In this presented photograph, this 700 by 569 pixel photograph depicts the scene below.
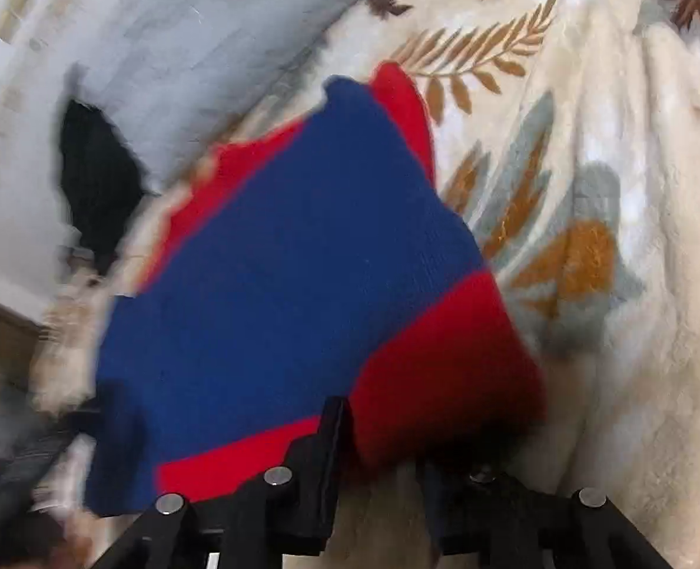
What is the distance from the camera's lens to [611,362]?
7.3 centimetres

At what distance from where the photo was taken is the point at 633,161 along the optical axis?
0.09m

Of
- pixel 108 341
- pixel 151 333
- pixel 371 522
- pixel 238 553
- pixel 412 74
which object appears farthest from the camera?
pixel 108 341

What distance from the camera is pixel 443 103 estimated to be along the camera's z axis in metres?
0.19

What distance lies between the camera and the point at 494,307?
9.5cm

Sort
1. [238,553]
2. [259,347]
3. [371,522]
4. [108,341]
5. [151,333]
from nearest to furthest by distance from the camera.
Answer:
[238,553] → [371,522] → [259,347] → [151,333] → [108,341]

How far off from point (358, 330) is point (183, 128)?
1.331 feet

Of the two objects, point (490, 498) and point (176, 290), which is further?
point (176, 290)

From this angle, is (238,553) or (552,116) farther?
(552,116)

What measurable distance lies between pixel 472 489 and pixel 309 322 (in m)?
0.10

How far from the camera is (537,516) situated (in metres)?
0.06

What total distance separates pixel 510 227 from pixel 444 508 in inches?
3.67

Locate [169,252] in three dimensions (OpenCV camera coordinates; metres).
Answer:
(-0.178, -0.033, 0.325)

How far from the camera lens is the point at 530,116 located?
0.13 metres

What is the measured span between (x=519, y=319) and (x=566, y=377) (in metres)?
0.02

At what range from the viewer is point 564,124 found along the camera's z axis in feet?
0.37

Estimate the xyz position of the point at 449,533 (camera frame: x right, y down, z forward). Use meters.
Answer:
(0.019, 0.050, 0.058)

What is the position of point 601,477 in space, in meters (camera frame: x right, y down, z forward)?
(0.061, 0.046, 0.063)

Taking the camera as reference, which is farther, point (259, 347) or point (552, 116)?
point (259, 347)

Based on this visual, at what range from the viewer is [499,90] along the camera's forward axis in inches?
6.34

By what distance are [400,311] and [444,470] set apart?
0.06 meters

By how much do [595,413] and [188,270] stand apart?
276 millimetres

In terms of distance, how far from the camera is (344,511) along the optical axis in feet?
0.37
